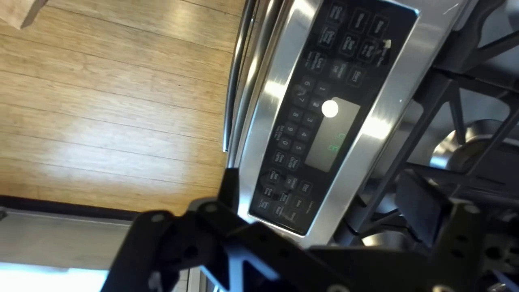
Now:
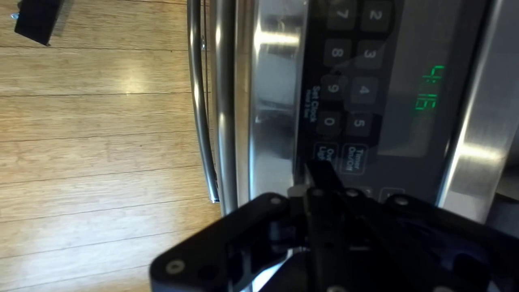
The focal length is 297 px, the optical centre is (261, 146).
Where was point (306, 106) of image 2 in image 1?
[276, 132]
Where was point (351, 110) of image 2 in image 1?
[296, 141]
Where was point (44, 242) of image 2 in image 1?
[87, 138]
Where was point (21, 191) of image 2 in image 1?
[80, 94]
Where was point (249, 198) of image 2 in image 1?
[239, 164]
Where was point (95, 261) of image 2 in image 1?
[121, 164]
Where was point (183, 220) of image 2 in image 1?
[196, 154]
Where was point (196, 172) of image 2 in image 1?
[217, 120]
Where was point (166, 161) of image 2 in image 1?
[196, 103]
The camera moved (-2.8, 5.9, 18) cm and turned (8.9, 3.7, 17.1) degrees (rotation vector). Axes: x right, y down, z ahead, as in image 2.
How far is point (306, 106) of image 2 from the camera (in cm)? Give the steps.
In image 1: (276, 132)
Lens distortion: small
Corrected for the turn = (276, 132) rotated by (-8.9, -3.7, -17.1) degrees = (259, 177)
Shift in y = 177 − 106 = 71 px
Pixels from centre = 177 − 146 = 31 px
Depth = (focal length × move down − pixels from centre × move ahead) ÷ shift = (297 × 5.9 − 31 × 18) ÷ 71 = (1752.3 − 558) ÷ 71 = 1194.3 ÷ 71 = 16.8 cm
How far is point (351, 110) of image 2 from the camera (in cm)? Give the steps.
In image 1: (296, 141)
Lens distortion: small
Corrected for the turn = (296, 141) rotated by (-8.9, -3.7, -17.1) degrees = (281, 179)
Shift in x = 281 − 351 = -70 px
Pixels from centre = 281 − 261 = 20 px
Depth = (focal length × move right − pixels from centre × move ahead) ÷ shift = (297 × (-2.8) − 20 × 18) ÷ (-70) = (-831.6 − 360) ÷ (-70) = -1191.6 ÷ (-70) = 17.0 cm
